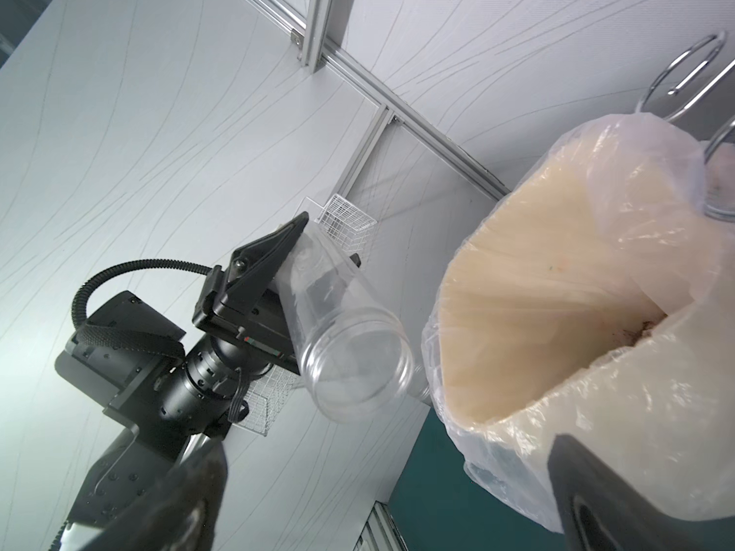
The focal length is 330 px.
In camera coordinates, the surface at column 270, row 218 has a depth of 666 mm.
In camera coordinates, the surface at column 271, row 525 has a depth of 657 mm.
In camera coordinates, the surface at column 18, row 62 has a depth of 562 mm.
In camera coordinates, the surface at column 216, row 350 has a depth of 268 mm.
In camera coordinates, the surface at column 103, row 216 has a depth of 593 mm.
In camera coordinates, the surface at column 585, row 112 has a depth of 538 mm.
